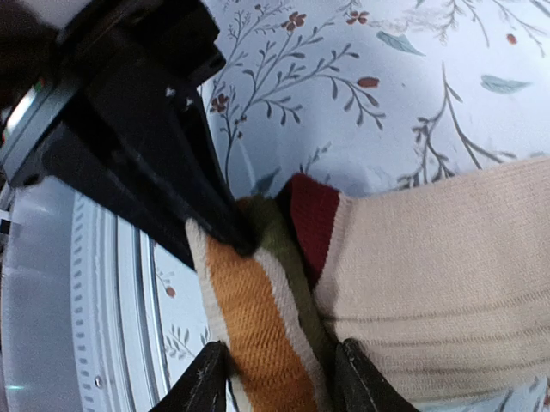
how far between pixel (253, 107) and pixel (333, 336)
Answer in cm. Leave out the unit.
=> 13.0
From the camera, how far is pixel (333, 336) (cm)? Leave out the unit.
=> 9.9
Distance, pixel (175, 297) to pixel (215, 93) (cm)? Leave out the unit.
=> 13.5
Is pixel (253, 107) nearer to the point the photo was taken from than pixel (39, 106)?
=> No
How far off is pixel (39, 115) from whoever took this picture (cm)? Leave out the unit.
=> 7.2
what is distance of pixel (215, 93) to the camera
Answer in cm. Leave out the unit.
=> 18.9
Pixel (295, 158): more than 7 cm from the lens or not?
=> Yes
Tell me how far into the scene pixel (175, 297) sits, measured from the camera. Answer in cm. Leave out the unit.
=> 15.4
